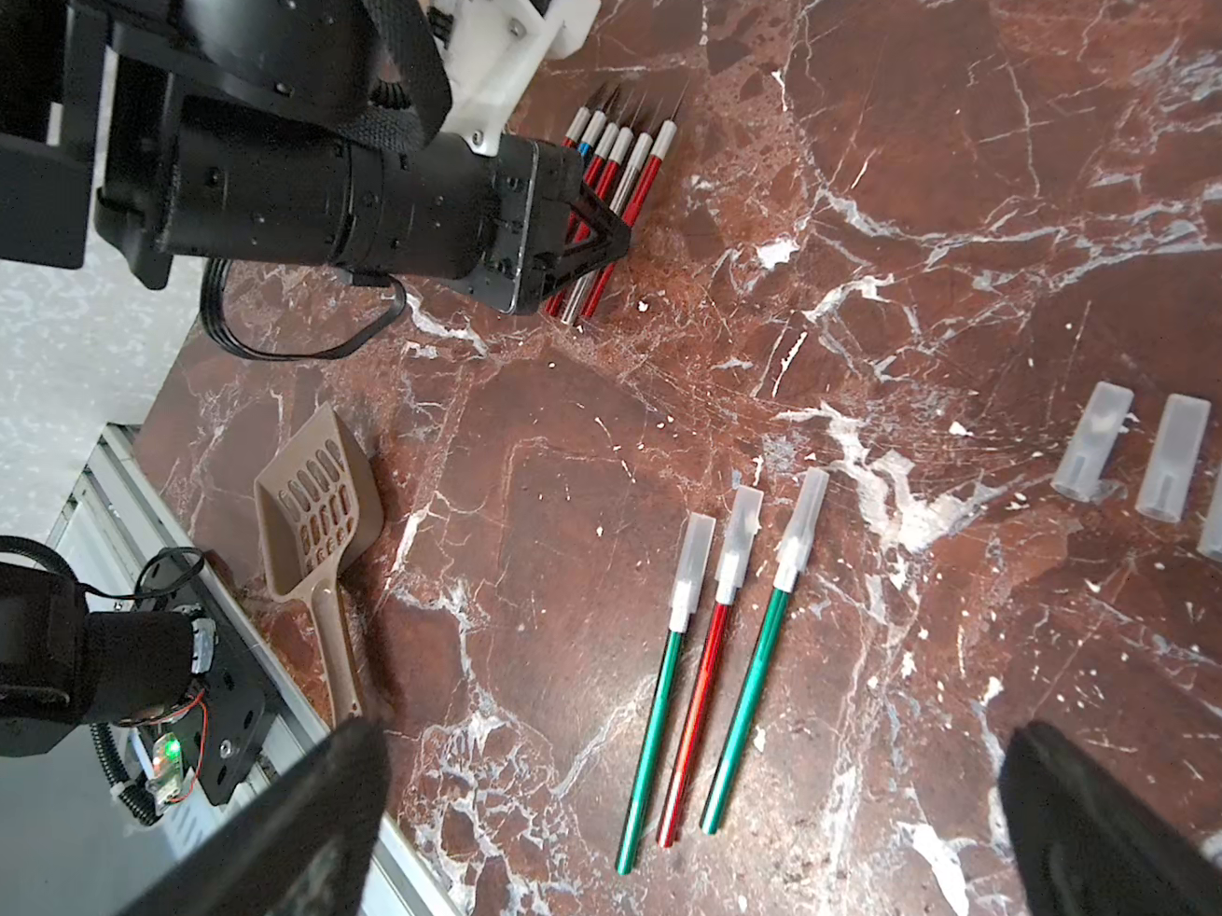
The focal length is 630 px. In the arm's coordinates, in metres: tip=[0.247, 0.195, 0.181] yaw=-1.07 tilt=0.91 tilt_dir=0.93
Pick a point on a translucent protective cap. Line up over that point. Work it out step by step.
Translucent protective cap: at (794, 548)
Going straight down, the gripper lands at: (906, 675)
Offset right in the picture ≈ -0.038 m
Offset up in the picture ≈ 0.045 m
Picture right, in the arm's axes = (cos(yaw), sin(yaw)) = (cos(-1.07), sin(-1.07)) = (0.480, -0.877)
Picture up, in the arm's axes = (-sin(yaw), cos(yaw)) = (0.877, 0.480)
Move = offset right × picture right + offset up × picture up = -0.038 × (0.480, -0.877) + 0.045 × (0.877, 0.480) = (0.021, 0.055) m
Target = tip + move = (0.247, 0.195) + (0.021, 0.055) = (0.268, 0.250) m
Length of the move = √(0.021² + 0.055²) = 0.059 m
Lined up before the move (within 0.02 m)? 0.059 ≥ 0.02, so no
